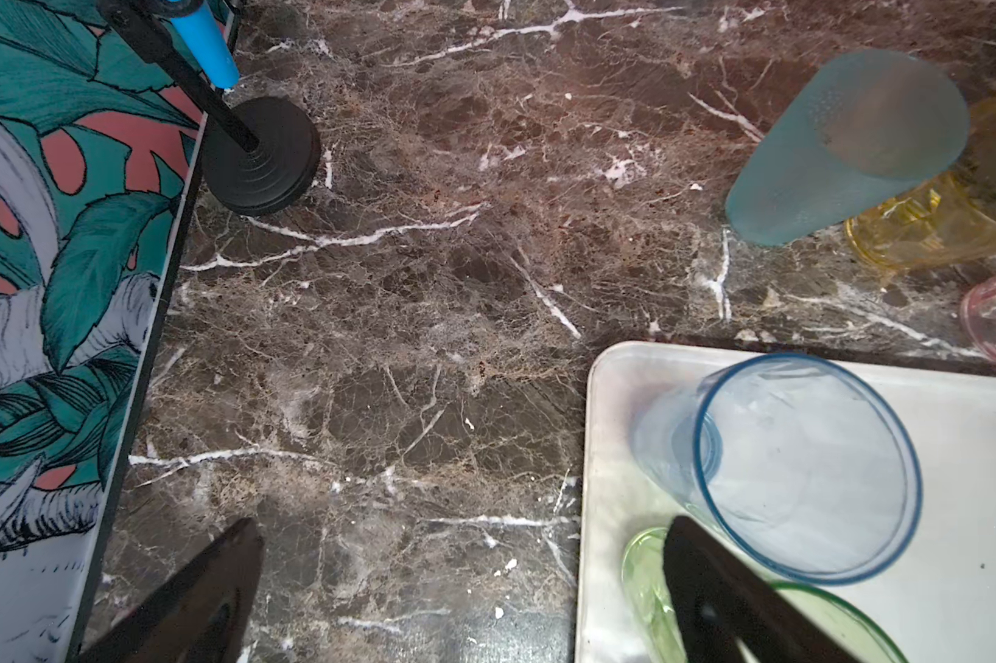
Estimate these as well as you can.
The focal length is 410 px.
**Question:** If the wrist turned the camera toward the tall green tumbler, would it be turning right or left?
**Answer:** Right.

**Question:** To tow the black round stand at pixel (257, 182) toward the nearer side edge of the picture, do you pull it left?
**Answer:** Yes.

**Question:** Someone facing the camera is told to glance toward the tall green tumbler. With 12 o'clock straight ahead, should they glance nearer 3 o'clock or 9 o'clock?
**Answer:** 9 o'clock.

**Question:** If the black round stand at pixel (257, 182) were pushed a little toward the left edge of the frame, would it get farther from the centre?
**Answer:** Yes.

